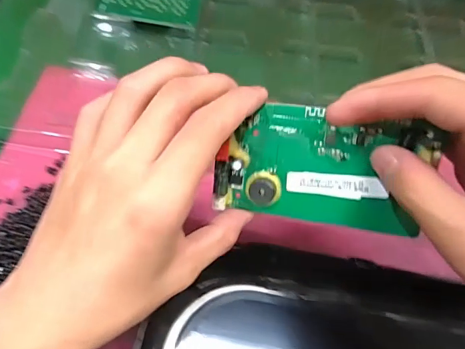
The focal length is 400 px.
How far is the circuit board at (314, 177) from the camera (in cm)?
20.2
